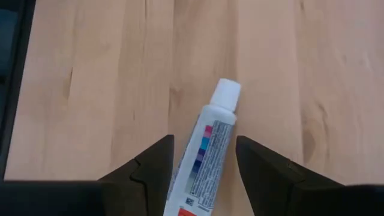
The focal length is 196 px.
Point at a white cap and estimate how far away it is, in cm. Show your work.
Pixel: (226, 95)
Endpoints: (215, 90), (238, 98)
Apparent size = √((238 - 215)² + (98 - 90)²) = 24 px
Actual size ≈ 1.6 cm
Distance = focal length · actual size / apparent size = 196 · 1.6 / 24 = 13.1 cm
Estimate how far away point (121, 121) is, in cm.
15.3
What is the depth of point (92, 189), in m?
0.035
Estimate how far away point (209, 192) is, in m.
0.123
